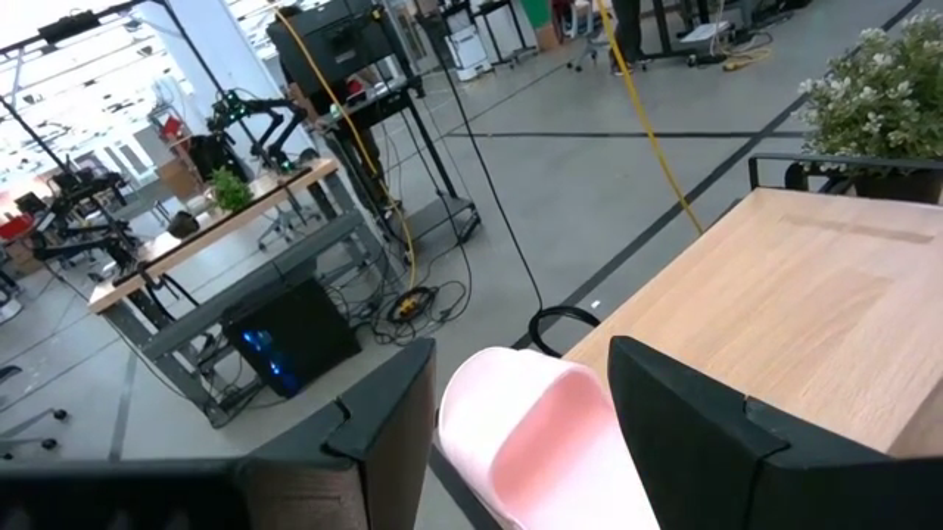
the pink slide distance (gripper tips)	176 mm
